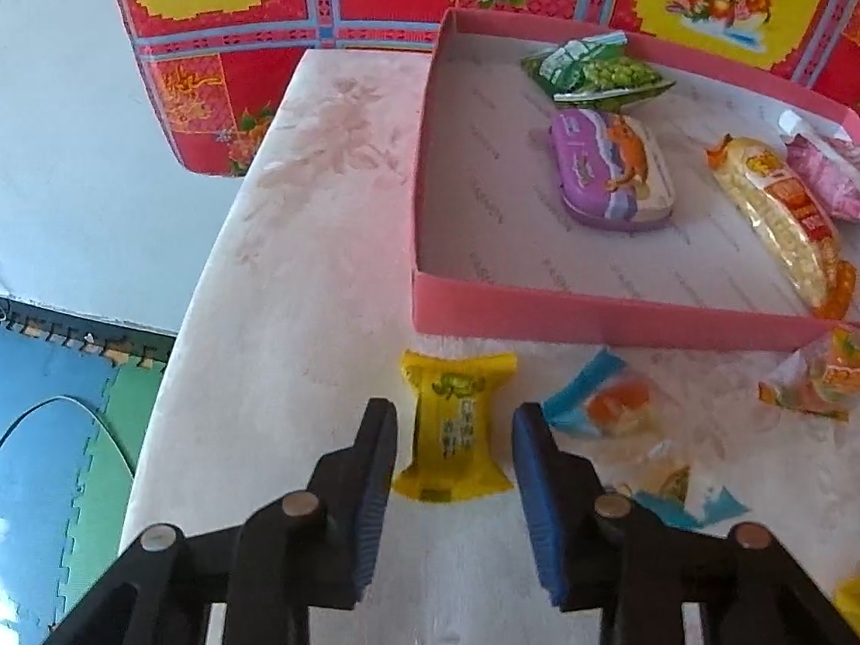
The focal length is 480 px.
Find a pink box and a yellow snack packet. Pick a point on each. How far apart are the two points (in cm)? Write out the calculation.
Pink box: pixel (625, 310), depth ≈ 12.8 cm
Yellow snack packet: pixel (454, 426), depth ≈ 11.9 cm
Gap across the image ≈ 5.7 cm
Depth gap = 12.8 - 11.9 = 0.9 cm
Straight-line distance = sqrt(gap across the image^2 + depth gap^2) = sqrt(5.7^2 + 0.9^2) = 5.8 cm
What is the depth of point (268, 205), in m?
0.173
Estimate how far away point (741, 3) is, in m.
0.190
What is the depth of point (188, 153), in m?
0.320
